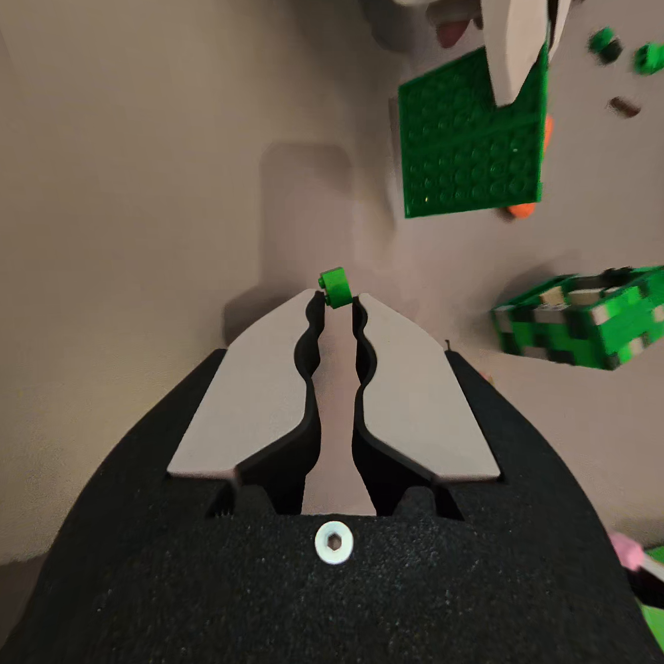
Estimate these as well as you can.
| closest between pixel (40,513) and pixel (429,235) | pixel (40,513) |
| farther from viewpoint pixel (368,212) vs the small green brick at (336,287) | pixel (368,212) |
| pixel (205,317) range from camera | 0.16 metres |
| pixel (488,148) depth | 0.14 metres |
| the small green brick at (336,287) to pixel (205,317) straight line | 0.07 metres |
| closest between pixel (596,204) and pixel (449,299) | pixel (449,299) |
